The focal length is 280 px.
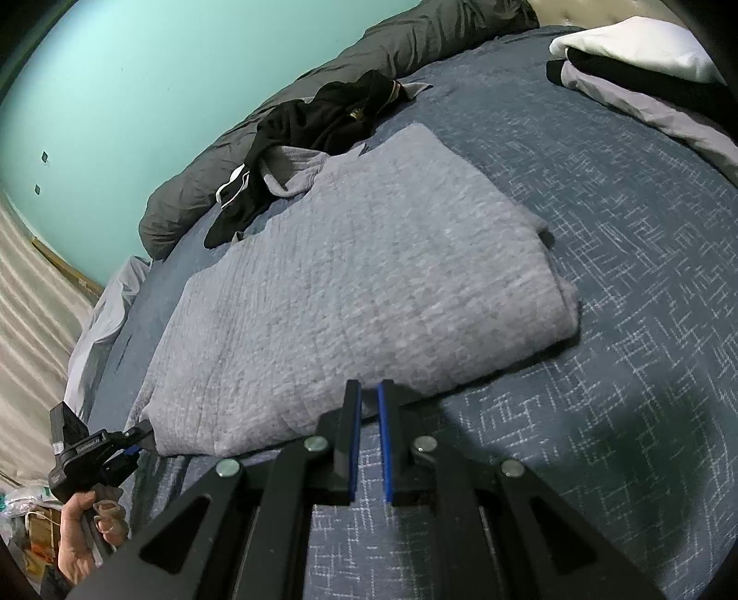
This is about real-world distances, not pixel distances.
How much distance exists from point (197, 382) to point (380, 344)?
0.20 meters

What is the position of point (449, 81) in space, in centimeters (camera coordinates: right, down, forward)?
(15.9, -46.5, 40.6)

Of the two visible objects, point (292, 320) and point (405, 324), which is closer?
point (405, 324)

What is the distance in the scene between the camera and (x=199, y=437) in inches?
7.24

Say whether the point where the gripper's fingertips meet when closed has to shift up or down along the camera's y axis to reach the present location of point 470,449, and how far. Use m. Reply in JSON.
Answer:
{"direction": "down", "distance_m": 0.022}

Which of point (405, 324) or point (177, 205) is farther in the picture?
point (177, 205)

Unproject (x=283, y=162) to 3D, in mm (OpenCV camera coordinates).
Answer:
(-143, -254, 408)

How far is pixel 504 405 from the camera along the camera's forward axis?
0.11m

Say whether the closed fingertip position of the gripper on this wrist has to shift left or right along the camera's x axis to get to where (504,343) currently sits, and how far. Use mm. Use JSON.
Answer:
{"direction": "right", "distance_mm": 52}

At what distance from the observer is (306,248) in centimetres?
24.5

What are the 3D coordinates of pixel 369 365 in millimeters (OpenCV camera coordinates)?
(0, 22, 124)

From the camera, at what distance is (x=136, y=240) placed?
1.04 m

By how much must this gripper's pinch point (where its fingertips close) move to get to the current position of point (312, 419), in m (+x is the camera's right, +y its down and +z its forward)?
(-0.031, 0.018, 0.010)

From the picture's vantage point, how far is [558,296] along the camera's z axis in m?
0.09

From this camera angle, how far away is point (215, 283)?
0.33 meters

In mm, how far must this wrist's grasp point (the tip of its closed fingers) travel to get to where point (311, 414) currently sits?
35

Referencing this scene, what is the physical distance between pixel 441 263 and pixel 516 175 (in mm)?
136

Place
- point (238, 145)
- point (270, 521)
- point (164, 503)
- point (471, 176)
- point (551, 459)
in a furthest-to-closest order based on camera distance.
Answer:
1. point (238, 145)
2. point (164, 503)
3. point (471, 176)
4. point (551, 459)
5. point (270, 521)

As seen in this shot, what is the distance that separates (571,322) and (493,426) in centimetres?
5.5

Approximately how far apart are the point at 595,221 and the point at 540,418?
12.4 centimetres

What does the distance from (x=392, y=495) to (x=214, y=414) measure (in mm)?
182

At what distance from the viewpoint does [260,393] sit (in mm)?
159

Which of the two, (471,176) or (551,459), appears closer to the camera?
(551,459)

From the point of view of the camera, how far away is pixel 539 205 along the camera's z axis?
0.518 ft

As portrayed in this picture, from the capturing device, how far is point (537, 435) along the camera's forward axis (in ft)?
0.31

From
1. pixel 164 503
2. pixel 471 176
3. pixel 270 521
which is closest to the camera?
pixel 270 521

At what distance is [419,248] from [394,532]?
0.450 feet
